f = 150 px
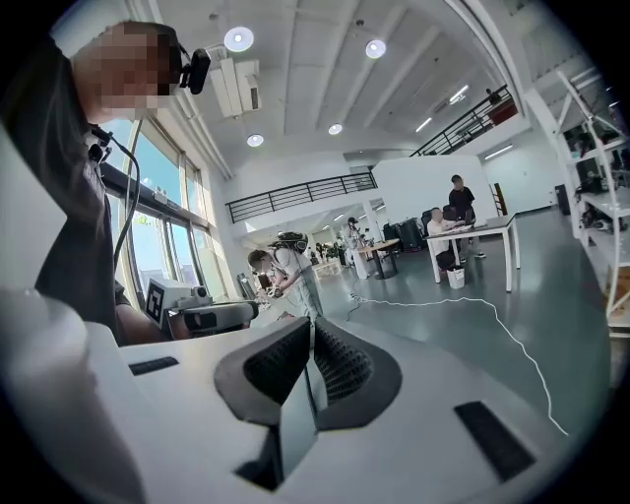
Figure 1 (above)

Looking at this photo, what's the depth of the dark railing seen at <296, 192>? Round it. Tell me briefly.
Its depth is about 5.5m.
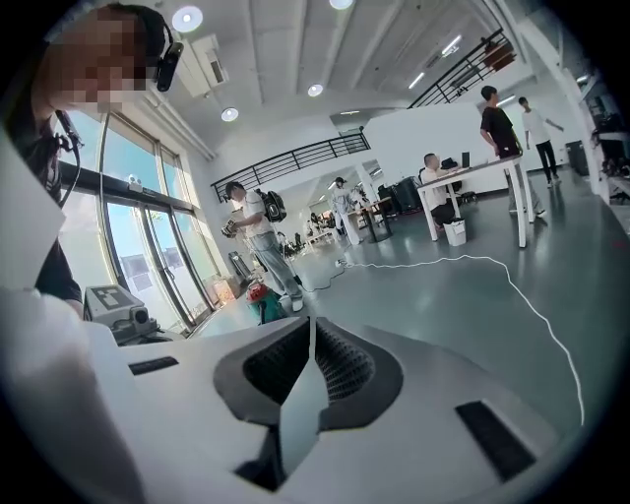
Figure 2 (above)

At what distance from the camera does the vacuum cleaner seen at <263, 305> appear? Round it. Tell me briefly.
About 1.4m.
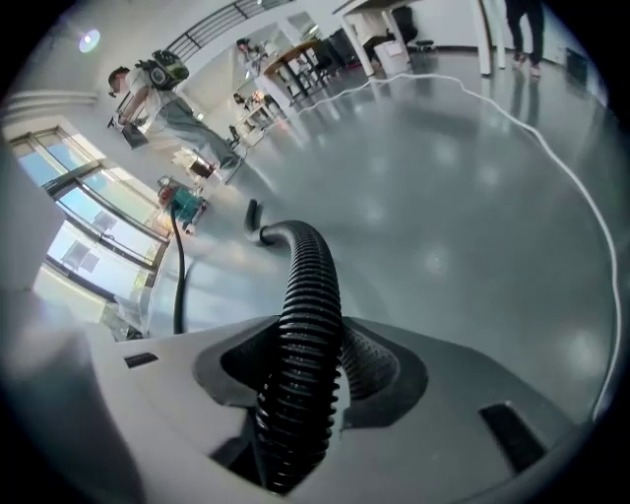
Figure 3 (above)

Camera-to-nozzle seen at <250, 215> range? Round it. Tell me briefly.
Roughly 0.6m from the viewpoint.
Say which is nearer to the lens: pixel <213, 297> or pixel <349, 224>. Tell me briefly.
Pixel <349, 224>, it seems.
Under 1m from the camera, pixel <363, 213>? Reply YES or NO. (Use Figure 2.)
NO
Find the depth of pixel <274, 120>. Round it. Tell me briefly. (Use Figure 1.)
Around 4.4m.
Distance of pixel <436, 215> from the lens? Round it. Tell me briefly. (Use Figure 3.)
Close to 0.2m.
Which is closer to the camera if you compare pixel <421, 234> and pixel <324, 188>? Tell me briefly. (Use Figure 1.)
The closer one is pixel <421, 234>.
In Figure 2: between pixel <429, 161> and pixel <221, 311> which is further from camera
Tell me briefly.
Pixel <221, 311> is the more distant one.
